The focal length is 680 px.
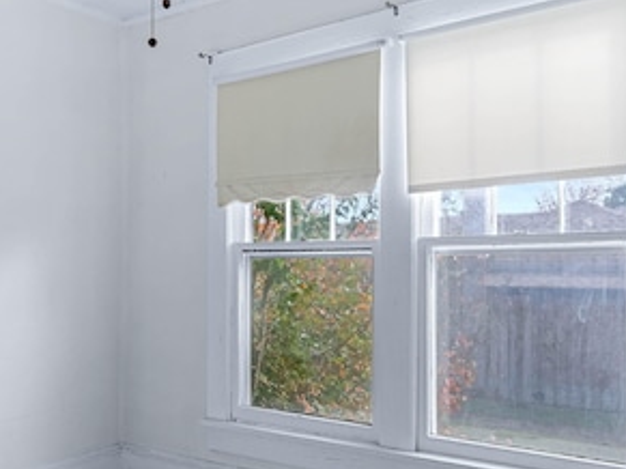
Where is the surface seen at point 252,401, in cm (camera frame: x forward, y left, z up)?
(326, 30, -83)

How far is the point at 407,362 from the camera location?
2749 millimetres

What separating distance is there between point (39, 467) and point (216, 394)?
945 mm

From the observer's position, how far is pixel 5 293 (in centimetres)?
308

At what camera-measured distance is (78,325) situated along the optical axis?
342cm

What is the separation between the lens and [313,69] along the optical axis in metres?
3.11

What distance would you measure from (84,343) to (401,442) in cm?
174

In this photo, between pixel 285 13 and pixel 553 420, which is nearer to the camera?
pixel 553 420

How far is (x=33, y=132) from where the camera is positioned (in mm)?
3267

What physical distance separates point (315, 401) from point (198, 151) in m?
1.37

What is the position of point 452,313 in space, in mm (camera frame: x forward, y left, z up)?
(2747, -558, -324)

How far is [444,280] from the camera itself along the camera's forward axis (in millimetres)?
2774

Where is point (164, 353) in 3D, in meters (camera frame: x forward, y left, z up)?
(3.48, 0.79, -0.63)

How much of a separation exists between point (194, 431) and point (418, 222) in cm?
157

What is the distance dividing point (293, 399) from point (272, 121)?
1.30 m

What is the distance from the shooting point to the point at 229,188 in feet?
10.8

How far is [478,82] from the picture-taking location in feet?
8.77

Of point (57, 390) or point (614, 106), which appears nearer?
point (614, 106)

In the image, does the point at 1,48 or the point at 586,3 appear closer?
the point at 586,3

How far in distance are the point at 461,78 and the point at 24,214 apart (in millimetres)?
2075

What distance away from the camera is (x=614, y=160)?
2.38m
